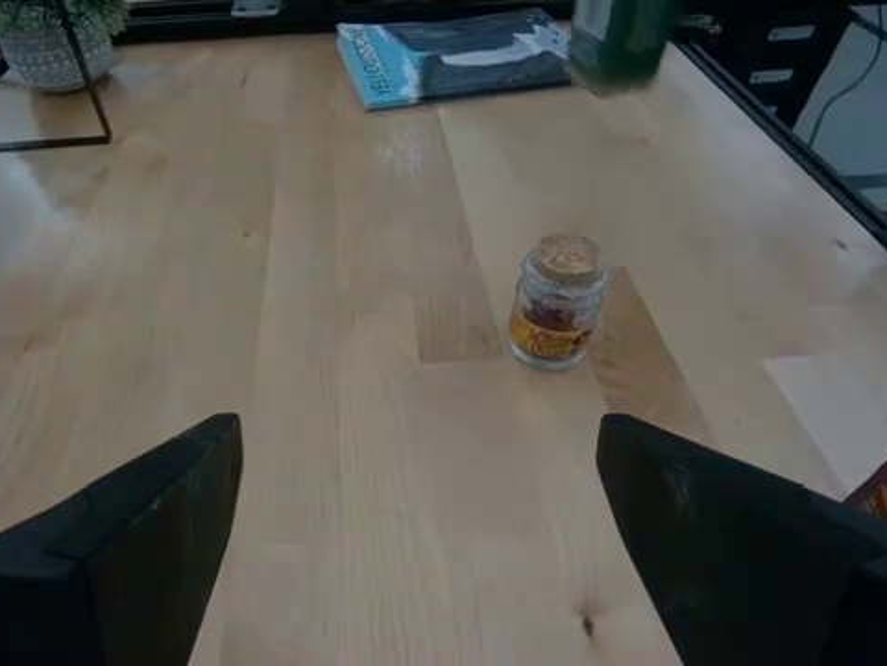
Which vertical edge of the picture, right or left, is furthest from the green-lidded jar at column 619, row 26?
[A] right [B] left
[B]
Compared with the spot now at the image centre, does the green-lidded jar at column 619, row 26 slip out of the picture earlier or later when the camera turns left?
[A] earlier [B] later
[A]
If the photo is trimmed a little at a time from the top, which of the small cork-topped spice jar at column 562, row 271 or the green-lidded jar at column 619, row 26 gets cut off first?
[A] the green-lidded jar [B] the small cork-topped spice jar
[A]
